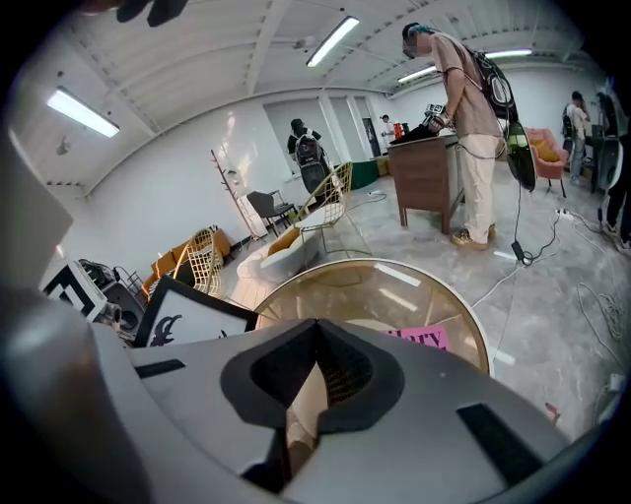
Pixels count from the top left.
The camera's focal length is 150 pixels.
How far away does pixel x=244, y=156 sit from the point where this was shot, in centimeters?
That's 259.9 centimeters.

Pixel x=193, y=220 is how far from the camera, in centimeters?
I'd estimate 250.2 centimeters.

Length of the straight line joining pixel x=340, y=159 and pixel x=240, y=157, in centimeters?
Straight line: 253.7 centimeters.

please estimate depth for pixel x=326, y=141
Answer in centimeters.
Estimated at 340.4 centimeters.

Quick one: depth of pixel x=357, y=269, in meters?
Looks like 0.496 meters.

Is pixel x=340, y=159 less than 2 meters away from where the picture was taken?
No.

